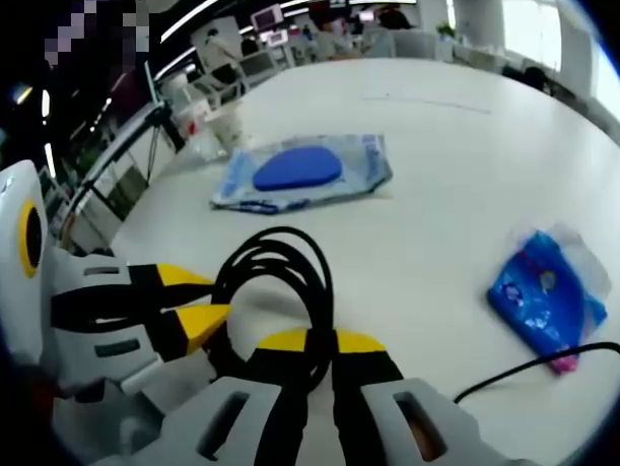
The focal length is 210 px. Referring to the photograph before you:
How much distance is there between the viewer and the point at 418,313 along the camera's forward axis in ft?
0.437

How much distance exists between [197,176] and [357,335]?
368 mm

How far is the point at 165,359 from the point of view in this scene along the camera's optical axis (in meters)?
0.077

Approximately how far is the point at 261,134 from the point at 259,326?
33.7 cm

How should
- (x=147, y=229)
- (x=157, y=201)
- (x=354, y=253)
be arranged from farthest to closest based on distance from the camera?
(x=157, y=201)
(x=147, y=229)
(x=354, y=253)

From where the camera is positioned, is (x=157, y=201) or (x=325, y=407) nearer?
(x=325, y=407)

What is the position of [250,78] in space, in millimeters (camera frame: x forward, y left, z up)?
(2009, 729, 1828)

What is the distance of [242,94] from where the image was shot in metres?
2.196

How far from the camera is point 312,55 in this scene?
3.448 m

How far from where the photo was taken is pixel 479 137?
0.230m

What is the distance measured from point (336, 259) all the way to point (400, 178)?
118mm

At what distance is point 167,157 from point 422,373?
6.842 ft

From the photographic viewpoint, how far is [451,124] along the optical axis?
0.261 metres

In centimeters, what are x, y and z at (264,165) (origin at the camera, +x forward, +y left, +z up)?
(27.0, 6.0, 8.8)

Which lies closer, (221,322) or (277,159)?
(221,322)

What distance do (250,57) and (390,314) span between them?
2700 millimetres

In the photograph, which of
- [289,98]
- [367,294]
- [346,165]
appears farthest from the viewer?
[289,98]

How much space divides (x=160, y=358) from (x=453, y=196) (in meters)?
0.266

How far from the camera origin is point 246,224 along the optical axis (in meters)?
0.230

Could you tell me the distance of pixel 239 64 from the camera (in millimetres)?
1841

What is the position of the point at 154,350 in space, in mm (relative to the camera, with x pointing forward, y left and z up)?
(75, 79, -58)

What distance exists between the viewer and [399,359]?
118 millimetres
